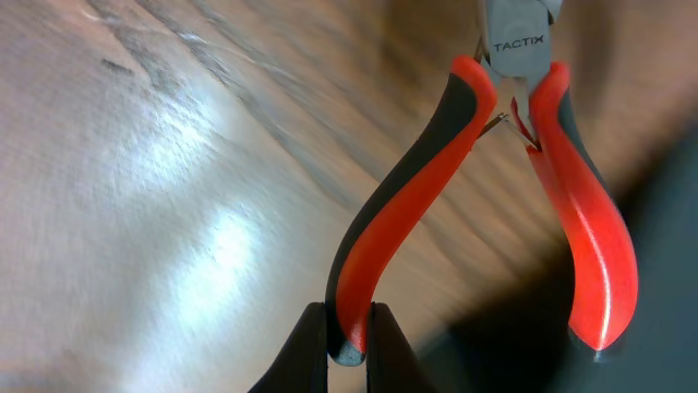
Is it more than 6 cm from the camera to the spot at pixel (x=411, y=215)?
Yep
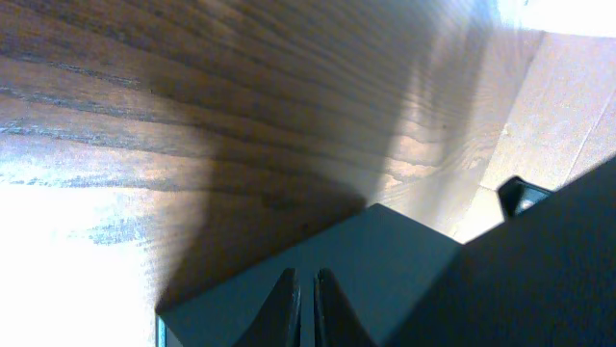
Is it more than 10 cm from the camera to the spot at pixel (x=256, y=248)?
Yep
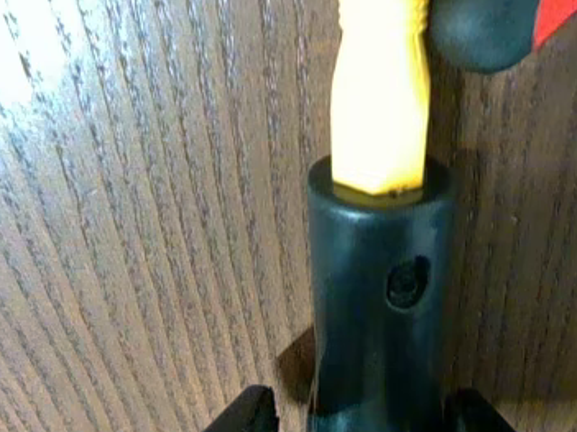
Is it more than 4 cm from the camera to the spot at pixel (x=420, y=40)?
Yep
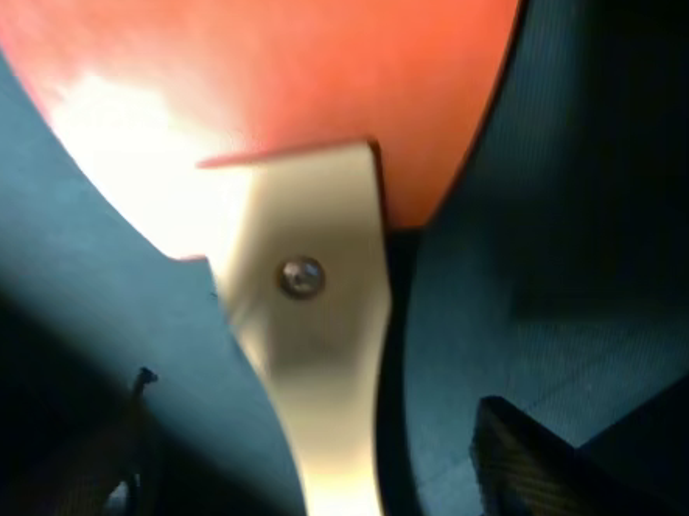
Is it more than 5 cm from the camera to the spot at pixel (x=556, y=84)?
Yep
